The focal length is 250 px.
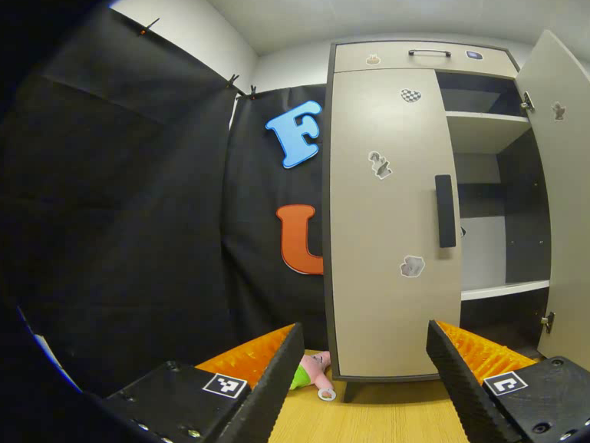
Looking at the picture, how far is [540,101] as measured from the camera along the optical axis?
0.235 m

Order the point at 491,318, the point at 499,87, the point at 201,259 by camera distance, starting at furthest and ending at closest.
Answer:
the point at 201,259, the point at 491,318, the point at 499,87

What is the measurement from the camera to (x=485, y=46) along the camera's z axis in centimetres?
32.5

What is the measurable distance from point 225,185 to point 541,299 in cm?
109.5

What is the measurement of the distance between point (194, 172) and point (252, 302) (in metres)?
0.576

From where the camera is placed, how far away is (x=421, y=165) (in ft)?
1.238

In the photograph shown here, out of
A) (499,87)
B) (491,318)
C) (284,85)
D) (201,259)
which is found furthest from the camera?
(284,85)

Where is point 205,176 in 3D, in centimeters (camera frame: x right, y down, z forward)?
(-32.8, -17.4, 82.3)

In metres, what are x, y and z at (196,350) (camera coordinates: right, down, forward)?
(-0.365, 0.461, 0.663)

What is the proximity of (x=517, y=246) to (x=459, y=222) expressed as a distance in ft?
1.086

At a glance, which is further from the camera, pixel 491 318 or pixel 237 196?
pixel 237 196

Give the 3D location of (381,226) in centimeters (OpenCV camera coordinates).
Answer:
(14.7, 1.1, 39.8)

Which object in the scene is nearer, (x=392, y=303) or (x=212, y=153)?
(x=392, y=303)

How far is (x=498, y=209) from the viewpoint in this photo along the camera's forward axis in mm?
531

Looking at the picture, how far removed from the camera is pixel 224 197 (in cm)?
94.9

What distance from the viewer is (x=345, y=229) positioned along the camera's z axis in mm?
419

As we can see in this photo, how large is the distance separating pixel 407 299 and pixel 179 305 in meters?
0.647

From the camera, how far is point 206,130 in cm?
81.9

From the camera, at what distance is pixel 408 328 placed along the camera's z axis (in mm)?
376

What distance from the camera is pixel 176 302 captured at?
656 millimetres

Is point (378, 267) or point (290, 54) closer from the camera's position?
point (378, 267)

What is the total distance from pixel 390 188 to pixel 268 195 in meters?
0.609

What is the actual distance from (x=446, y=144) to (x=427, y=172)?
0.248 feet
